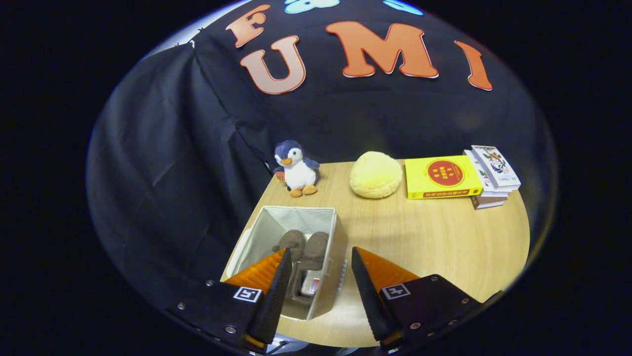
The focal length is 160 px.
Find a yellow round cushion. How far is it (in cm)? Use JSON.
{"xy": [375, 174], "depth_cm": 44.3}
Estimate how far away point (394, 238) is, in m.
0.391
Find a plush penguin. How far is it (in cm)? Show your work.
Location: (296, 168)
Edges: (283, 177), (310, 158)
Apparent span = √((310 - 283)² + (177 - 158)²) = 33 px
Physical span ≈ 12.1 cm
Distance = focal length · physical span / apparent span = 160 · 12.1 / 33 = 58.7 cm
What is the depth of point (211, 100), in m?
0.620
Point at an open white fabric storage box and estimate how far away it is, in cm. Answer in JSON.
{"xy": [277, 217], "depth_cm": 39.4}
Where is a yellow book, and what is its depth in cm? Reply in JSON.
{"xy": [442, 176], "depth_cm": 41.9}
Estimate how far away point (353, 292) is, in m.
0.305
